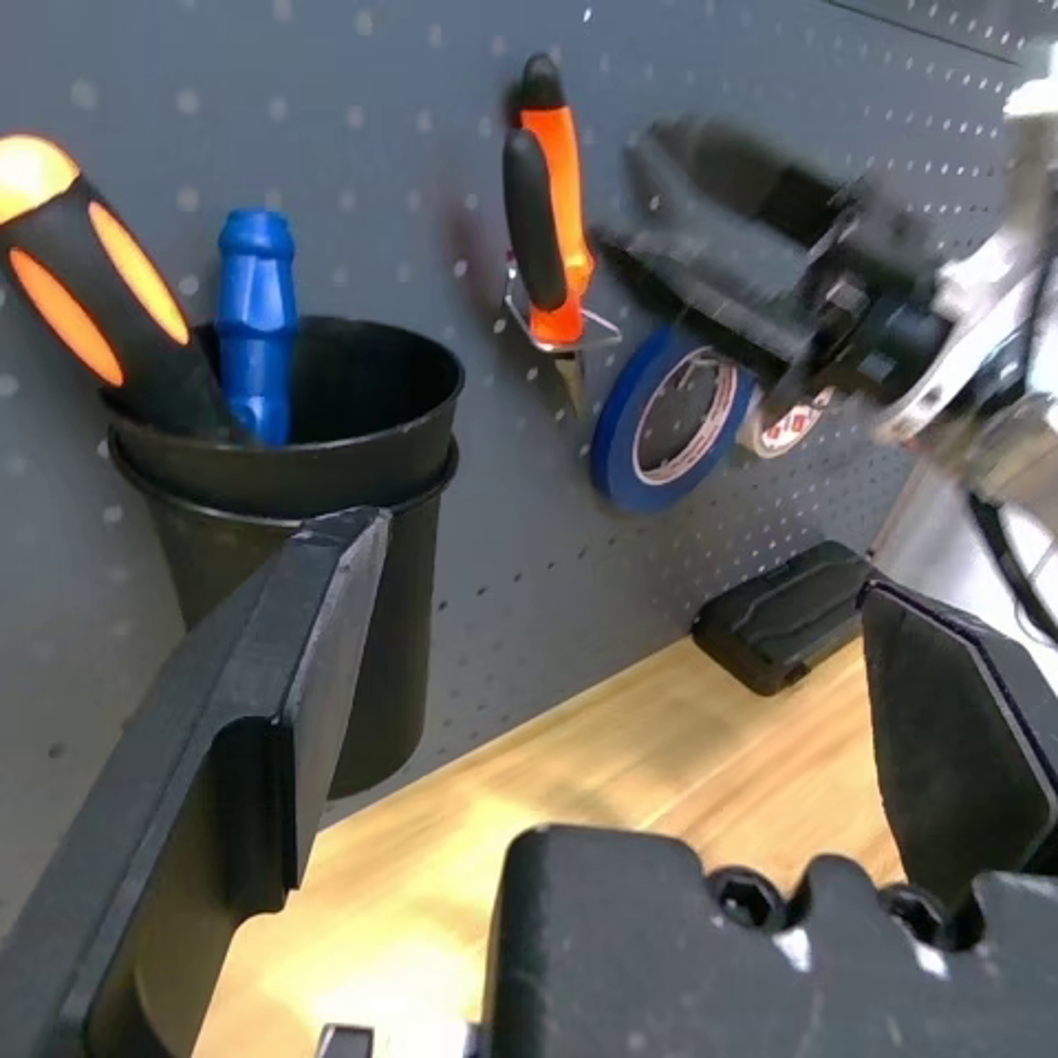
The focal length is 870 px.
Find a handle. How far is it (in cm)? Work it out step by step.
Position in the image: (56, 236)
Edges: (55, 333), (149, 260)
Size in the image = √((149 − 55)² + (333 − 260)²) = 119 px
Actual size ≈ 2.4 cm
Depth = focal length × actual size ÷ size in the image = 870 × 2.4 ÷ 119 = 17.5 cm
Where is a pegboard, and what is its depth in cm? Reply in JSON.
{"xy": [344, 115], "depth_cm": 25.5}
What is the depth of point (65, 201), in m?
0.166
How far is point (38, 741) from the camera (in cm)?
29.2
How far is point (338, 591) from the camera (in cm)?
10.0
